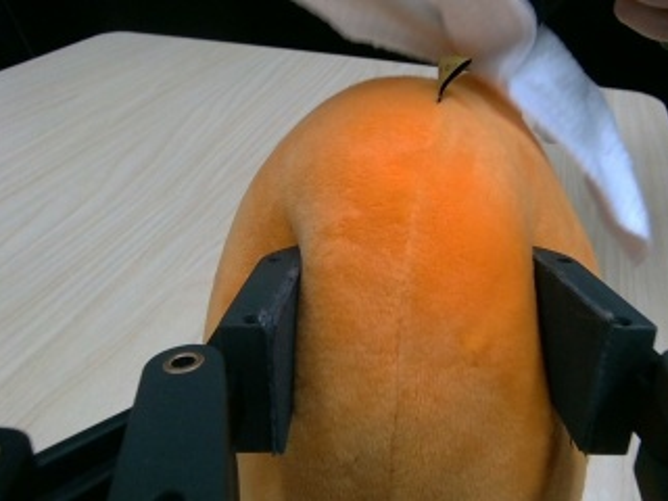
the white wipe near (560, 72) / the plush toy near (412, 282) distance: 8.9 cm
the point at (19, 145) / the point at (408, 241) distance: 36.4 cm
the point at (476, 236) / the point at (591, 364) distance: 2.8 cm
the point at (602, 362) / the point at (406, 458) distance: 3.4 cm
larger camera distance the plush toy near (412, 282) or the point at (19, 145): the point at (19, 145)
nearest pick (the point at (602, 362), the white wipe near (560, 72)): the point at (602, 362)
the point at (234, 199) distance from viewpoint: 27.8 cm
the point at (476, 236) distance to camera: 7.9 cm
